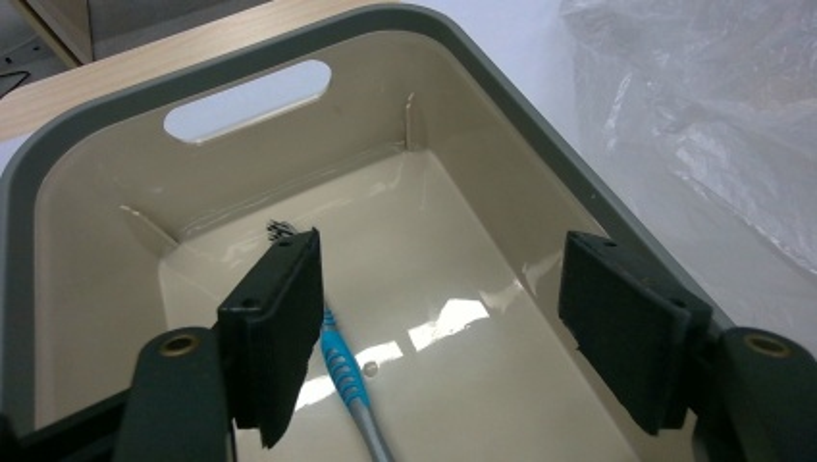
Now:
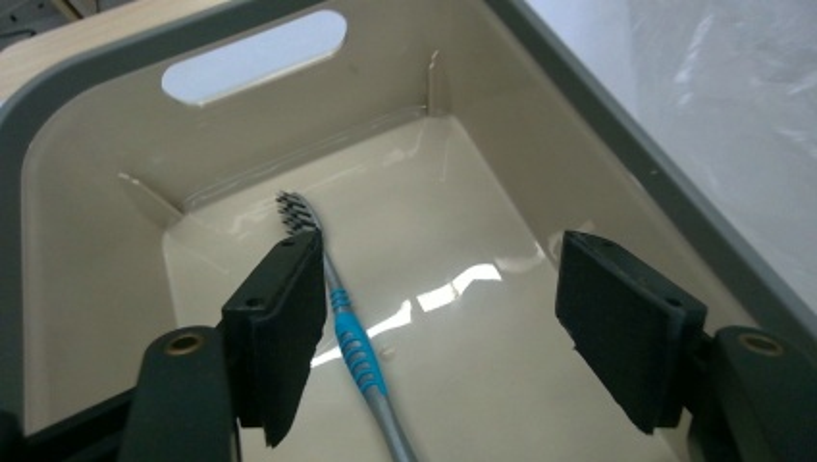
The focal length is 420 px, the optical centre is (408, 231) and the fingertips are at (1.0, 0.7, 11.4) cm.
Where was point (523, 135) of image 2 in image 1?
[490, 169]
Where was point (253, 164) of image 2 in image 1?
[245, 197]
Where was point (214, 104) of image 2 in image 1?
[211, 142]
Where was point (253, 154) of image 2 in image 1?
[245, 188]
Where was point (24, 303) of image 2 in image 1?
[35, 323]
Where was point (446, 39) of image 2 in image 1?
[419, 83]
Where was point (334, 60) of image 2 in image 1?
[320, 102]
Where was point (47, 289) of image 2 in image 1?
[55, 311]
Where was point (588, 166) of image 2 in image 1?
[546, 197]
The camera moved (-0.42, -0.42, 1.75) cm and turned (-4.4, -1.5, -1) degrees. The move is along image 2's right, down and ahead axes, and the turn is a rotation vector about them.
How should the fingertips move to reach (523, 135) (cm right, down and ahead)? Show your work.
Same point in image 1: (490, 169)
Lens distortion: small
Corrected for the turn = (490, 169) rotated by (4.4, 1.5, 1) degrees = (504, 137)
Shift in x = 504 - 523 = -19 px
Pixels from centre = 504 - 408 = 96 px
Depth = (focal length * move right - pixels from centre * move ahead) / shift = (420 * (-0.42) - 96 * 1.75) / (-19) = (-176.4 - 168) / (-19) = -344.4 / (-19) = 18.1 cm
Right of the camera = (x - centre x) * depth / focal length = (523 - 408) * 18.1 / 420 = 5.0 cm
Down from the camera = (y - centre y) * depth / focal length = (135 - 231) * 18.1 / 420 = -4.1 cm
From the fingertips = (right, down, depth) - fingertips = (5.0, -4.1, 18.1) - (1.0, 0.7, 11.4) = (4.0, -4.8, 6.7) cm
Between the fingers? no
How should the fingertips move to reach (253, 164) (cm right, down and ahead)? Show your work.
Same point in image 1: (245, 197)
Lens distortion: small
Corrected for the turn = (245, 197) rotated by (4.4, 1.5, 1) degrees = (257, 162)
Shift in x = 257 - 253 = 4 px, too small to triangulate
Depth by eye ≈ 22.6 cm
Right of the camera = (x - centre x) * depth / focal length = (253 - 408) * 22.6 / 420 = -8.3 cm
Down from the camera = (y - centre y) * depth / focal length = (164 - 231) * 22.6 / 420 = -3.6 cm
From the fingertips = (right, down, depth) - fingertips = (-8.3, -3.6, 22.6) - (1.0, 0.7, 11.4) = (-9.3, -4.3, 11.2) cm
Between the fingers? no
